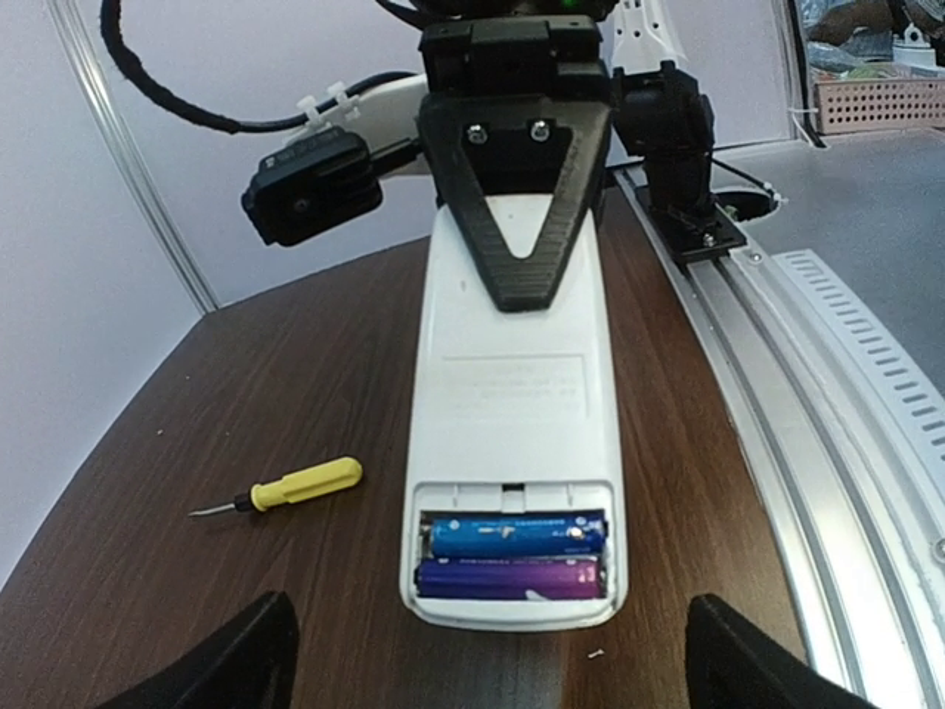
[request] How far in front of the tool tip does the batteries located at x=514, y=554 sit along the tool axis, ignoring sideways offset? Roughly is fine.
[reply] 2 cm
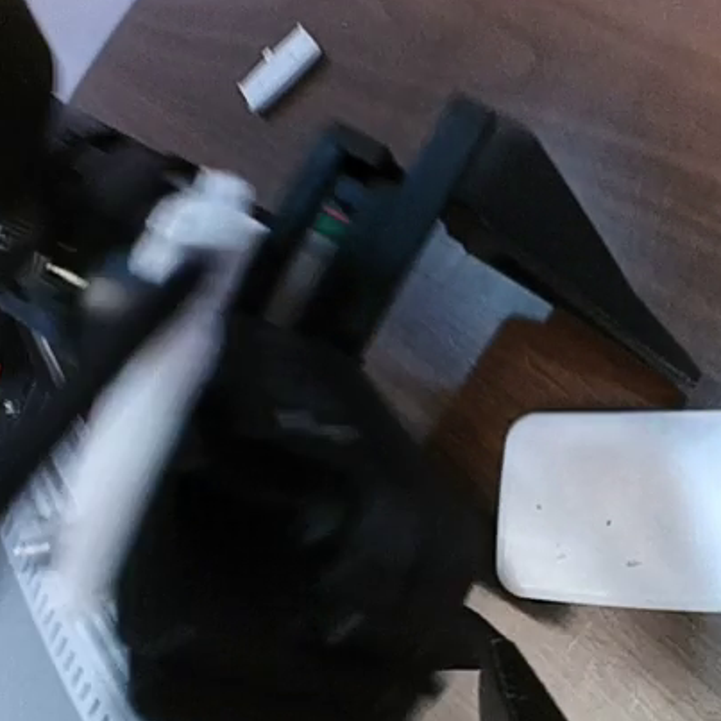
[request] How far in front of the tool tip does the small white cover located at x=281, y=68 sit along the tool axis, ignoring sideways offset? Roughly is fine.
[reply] 27 cm
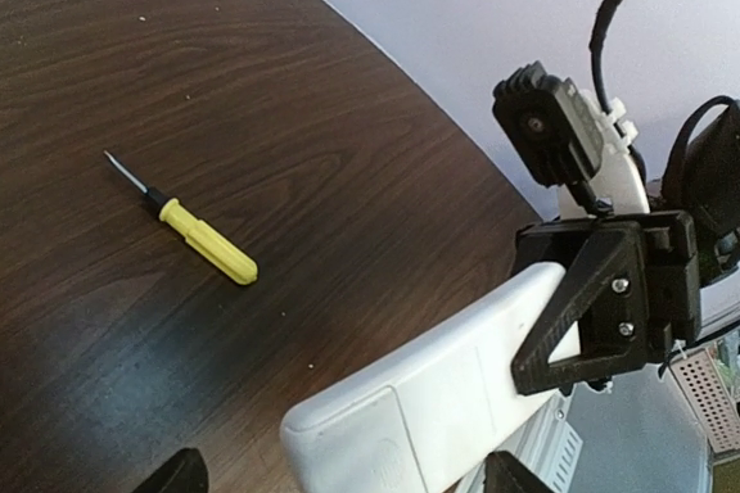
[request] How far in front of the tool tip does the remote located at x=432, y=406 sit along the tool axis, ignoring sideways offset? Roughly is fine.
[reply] 3 cm
